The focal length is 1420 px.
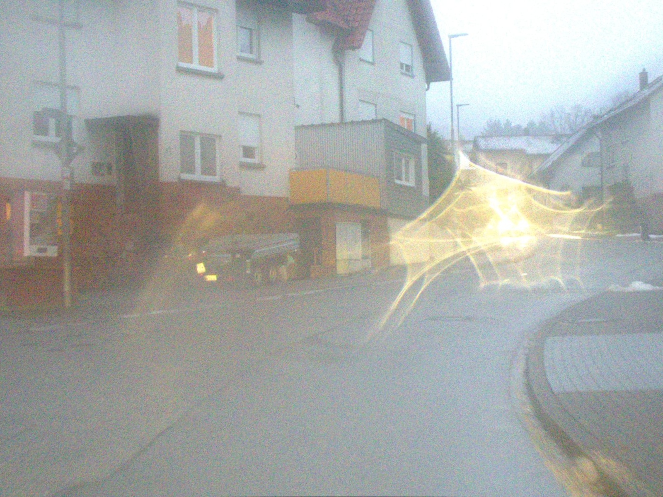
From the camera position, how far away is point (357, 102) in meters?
50.9

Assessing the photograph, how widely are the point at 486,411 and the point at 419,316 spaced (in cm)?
950

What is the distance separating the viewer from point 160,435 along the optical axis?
9911 millimetres

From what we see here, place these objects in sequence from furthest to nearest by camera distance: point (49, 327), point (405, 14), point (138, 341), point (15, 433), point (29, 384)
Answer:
point (405, 14), point (49, 327), point (138, 341), point (29, 384), point (15, 433)

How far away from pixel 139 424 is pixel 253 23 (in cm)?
2898

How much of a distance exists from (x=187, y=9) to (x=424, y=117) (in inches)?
956

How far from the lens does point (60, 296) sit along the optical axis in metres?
23.2

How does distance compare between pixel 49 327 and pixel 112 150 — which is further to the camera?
pixel 112 150

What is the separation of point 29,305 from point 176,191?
11.0 metres

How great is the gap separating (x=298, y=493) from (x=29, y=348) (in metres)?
8.57

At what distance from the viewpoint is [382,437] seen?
9990 mm

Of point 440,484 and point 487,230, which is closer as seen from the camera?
point 440,484

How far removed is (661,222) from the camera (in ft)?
235

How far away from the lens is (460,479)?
844cm

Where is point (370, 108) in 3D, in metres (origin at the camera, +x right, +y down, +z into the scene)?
(1.43, -5.08, 51.81)

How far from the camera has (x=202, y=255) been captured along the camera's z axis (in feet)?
97.4

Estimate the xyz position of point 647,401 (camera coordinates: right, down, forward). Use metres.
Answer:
(2.45, 1.18, 10.99)

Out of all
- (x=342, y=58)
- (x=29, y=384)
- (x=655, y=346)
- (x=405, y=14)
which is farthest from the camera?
(x=405, y=14)

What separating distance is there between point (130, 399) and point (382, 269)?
26711 mm

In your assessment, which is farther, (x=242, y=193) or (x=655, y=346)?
(x=242, y=193)

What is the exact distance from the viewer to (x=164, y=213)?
1293 inches

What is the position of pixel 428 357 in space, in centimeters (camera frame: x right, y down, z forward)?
(103, 114, 1505)

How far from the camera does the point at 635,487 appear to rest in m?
7.67
